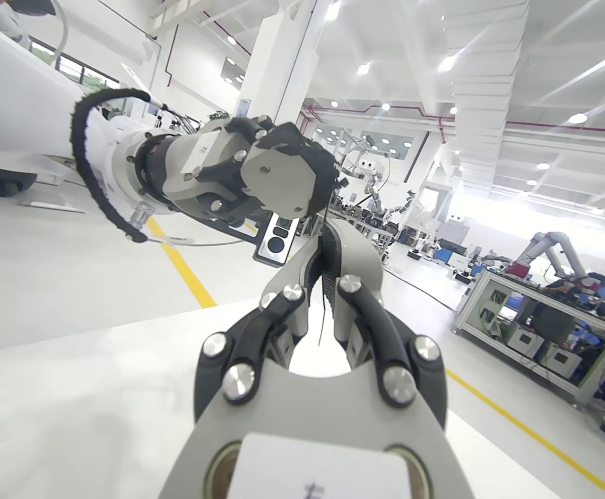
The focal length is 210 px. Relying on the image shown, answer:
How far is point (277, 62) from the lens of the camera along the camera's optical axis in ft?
14.284

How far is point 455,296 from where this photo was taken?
4.505m

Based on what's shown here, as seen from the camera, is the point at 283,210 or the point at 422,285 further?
the point at 422,285

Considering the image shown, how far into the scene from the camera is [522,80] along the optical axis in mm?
4110

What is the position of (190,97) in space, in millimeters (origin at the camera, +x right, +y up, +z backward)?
(-3706, 3893, -6011)

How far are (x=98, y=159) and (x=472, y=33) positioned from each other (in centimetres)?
522.2

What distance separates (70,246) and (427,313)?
12.648 ft

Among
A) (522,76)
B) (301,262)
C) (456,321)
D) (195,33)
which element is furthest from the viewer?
(195,33)

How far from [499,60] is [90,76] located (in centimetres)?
817.5

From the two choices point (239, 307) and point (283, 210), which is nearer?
point (283, 210)

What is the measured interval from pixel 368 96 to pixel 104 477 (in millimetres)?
7291

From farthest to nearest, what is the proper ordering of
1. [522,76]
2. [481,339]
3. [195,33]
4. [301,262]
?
[195,33], [522,76], [481,339], [301,262]

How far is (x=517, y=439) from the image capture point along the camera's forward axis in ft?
4.619

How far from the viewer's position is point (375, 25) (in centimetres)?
430.1

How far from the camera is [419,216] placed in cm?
638.2

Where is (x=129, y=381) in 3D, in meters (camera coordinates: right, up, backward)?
(-0.245, -0.189, -0.270)

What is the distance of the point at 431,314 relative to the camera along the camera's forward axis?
304.1 cm

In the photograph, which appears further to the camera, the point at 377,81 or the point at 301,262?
the point at 377,81

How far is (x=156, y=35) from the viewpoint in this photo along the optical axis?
5.334 meters

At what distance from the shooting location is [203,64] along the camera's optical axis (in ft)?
19.597

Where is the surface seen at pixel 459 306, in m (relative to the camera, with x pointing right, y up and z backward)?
(2.066, -1.084, -3.127)

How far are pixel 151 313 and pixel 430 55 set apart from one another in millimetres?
5955

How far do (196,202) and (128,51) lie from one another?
8.037m
